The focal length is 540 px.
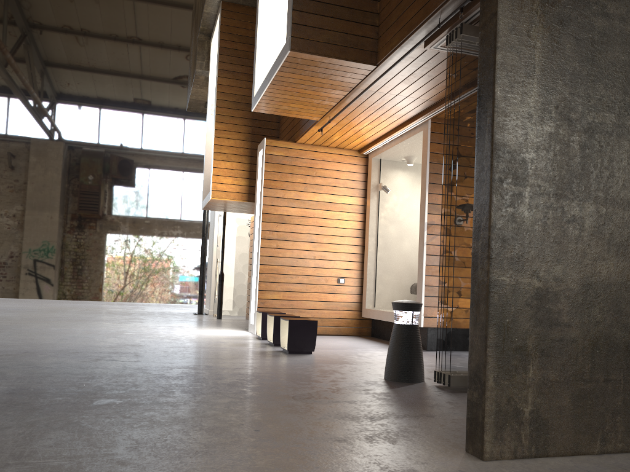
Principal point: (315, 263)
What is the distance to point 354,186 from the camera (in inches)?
353

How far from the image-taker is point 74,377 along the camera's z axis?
4.16 m

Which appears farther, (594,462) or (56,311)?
(56,311)

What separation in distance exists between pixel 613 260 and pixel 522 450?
1063 mm

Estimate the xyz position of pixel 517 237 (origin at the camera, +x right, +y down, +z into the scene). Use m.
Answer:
(0.97, -0.12, 2.60)

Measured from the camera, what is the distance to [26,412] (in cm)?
304

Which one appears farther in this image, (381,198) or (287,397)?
(381,198)

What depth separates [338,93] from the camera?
642 cm

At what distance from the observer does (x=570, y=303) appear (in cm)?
268

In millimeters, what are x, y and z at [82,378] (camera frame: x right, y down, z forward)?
(-1764, 873, 4129)

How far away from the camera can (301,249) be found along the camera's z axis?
867cm

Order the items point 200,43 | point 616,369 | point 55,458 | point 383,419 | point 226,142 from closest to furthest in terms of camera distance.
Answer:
point 55,458, point 616,369, point 383,419, point 226,142, point 200,43

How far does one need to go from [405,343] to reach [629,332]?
2065mm

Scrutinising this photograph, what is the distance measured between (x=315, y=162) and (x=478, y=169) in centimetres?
626

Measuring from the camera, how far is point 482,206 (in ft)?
8.64

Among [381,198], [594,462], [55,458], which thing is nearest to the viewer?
[55,458]

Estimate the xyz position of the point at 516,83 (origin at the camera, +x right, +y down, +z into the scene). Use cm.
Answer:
(97, -87, 263)

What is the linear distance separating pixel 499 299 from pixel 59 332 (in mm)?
6494

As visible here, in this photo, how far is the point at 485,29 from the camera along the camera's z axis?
8.84ft

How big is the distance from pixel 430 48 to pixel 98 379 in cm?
401

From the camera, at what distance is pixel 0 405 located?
3.17 m

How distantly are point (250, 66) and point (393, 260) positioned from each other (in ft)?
14.2

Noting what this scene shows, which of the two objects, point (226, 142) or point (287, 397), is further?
point (226, 142)
